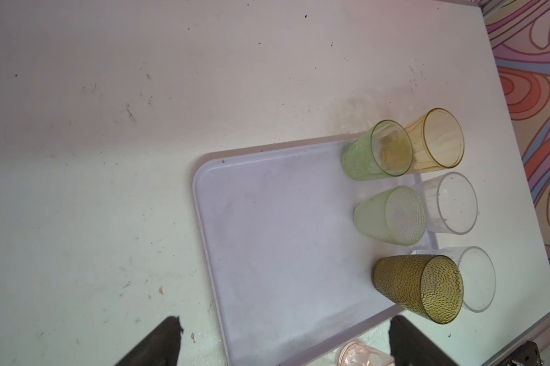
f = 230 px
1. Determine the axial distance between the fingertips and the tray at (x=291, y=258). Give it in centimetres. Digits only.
19.3
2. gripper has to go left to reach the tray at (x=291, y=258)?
No
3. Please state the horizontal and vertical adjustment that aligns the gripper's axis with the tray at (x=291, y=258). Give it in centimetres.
1.2 to the right, then 12.6 down
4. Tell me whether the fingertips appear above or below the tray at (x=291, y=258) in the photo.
Below
